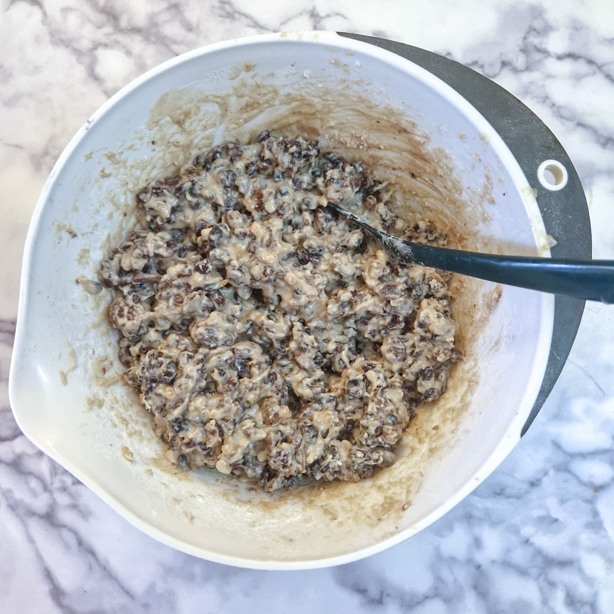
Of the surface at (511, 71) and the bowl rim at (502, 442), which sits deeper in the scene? I think the surface at (511, 71).
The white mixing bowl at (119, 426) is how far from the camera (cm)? About 39.7 centimetres.
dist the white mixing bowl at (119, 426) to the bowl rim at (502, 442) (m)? It's about 0.186 metres.
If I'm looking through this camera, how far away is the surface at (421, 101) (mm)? It's 373 millimetres away.
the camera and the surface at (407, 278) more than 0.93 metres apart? No
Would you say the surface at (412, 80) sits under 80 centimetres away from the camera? Yes
